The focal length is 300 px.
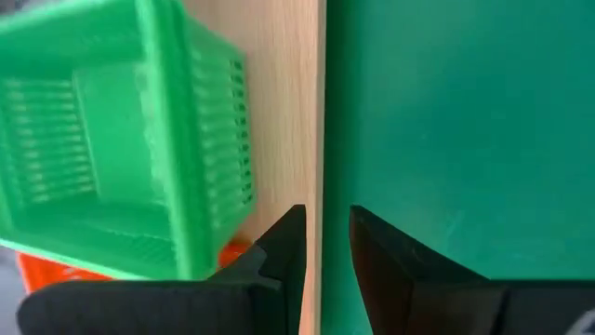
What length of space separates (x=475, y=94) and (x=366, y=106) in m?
0.059

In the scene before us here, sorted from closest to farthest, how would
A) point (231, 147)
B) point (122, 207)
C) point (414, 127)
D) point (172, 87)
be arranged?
point (172, 87)
point (231, 147)
point (414, 127)
point (122, 207)

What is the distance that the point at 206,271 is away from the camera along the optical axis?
13.1 cm

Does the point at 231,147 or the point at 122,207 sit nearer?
the point at 231,147

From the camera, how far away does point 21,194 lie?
0.185 meters

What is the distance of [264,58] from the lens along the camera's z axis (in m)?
0.157

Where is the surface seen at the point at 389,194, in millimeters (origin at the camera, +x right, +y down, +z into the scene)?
(57, 16, 193)

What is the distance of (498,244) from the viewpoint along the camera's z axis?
173 mm

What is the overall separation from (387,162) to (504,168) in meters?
0.063

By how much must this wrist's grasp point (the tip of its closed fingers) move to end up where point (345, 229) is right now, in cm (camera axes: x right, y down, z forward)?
(2.1, 2.2, 10.1)

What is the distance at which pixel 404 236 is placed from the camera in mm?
79

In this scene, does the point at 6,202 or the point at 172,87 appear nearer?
the point at 172,87

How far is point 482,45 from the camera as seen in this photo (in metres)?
0.157

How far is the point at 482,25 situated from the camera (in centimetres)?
15.5

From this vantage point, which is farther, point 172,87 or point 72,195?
point 72,195

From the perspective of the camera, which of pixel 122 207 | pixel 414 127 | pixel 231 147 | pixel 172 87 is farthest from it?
pixel 122 207

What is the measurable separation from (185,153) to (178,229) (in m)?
0.030

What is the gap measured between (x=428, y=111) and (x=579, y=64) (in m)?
0.070

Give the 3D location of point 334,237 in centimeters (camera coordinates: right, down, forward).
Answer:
(2.4, 4.8, 21.5)

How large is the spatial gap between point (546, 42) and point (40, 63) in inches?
10.78

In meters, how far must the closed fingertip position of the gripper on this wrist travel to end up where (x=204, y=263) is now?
0.059

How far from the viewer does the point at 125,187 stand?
0.212 m

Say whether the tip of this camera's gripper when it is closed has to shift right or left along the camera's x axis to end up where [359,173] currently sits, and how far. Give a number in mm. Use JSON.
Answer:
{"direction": "right", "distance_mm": 29}

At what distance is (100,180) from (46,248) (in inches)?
2.40

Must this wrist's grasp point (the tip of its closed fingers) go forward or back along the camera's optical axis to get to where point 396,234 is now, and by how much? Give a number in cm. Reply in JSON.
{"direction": "back", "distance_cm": 2.9}

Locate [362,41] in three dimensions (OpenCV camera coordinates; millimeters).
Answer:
(37, -77, 181)

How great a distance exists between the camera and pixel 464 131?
169 millimetres
